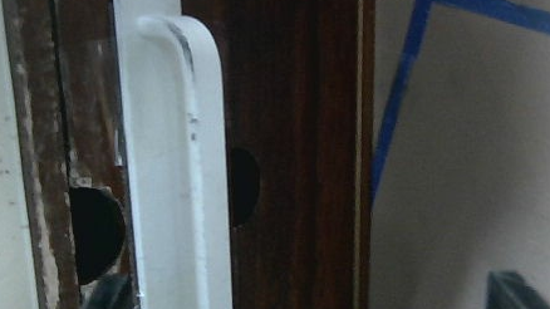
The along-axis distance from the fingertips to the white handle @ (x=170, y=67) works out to 2.5in.
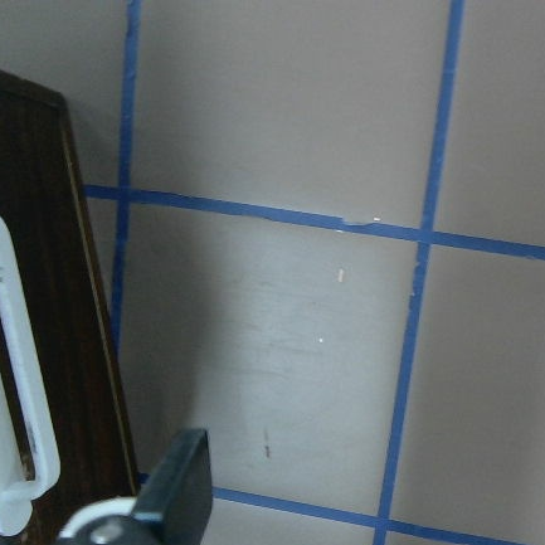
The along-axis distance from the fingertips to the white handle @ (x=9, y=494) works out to 5.7in.
